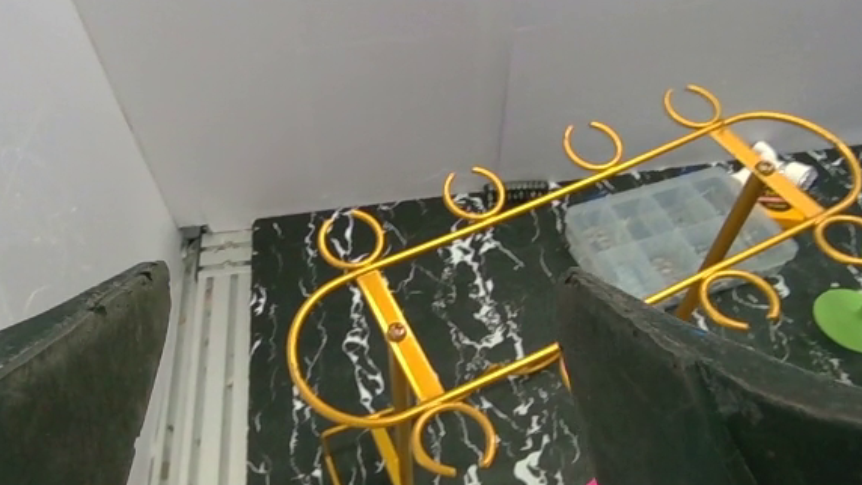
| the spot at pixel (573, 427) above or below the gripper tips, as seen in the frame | below |
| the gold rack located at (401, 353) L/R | right |
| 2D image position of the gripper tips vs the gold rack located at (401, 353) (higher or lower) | higher |
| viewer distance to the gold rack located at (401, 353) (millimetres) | 304 |
